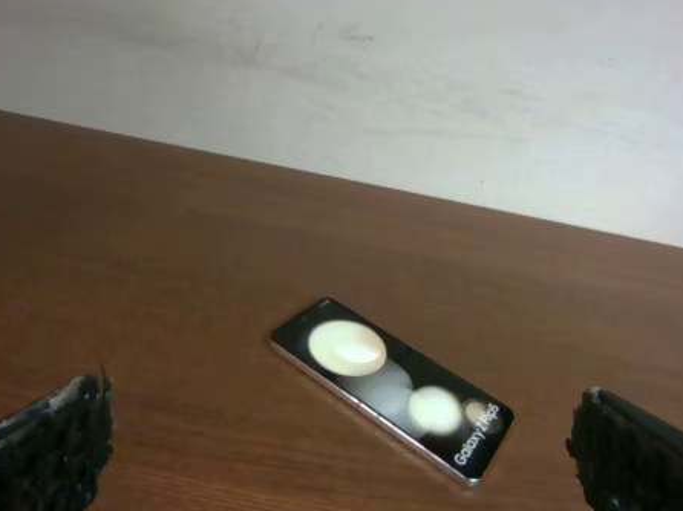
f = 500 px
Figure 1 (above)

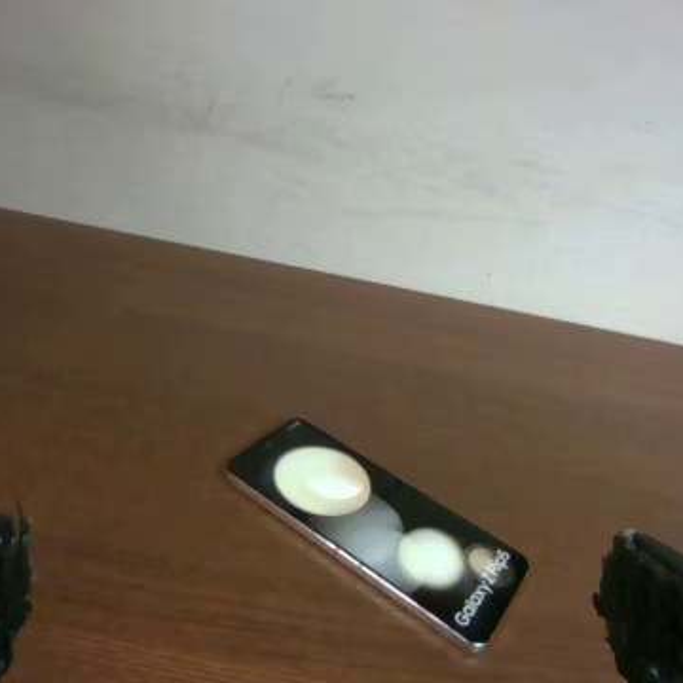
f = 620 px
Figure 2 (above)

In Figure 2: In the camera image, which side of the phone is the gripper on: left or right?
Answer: left
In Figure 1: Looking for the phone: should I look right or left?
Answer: right
